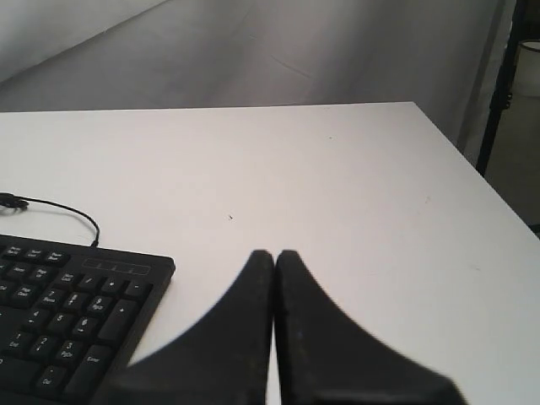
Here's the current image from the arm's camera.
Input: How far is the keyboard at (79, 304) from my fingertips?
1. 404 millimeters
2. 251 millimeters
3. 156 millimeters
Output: 2. 251 millimeters
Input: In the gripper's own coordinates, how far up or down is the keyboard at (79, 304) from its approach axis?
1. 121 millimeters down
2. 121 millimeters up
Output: 1. 121 millimeters down
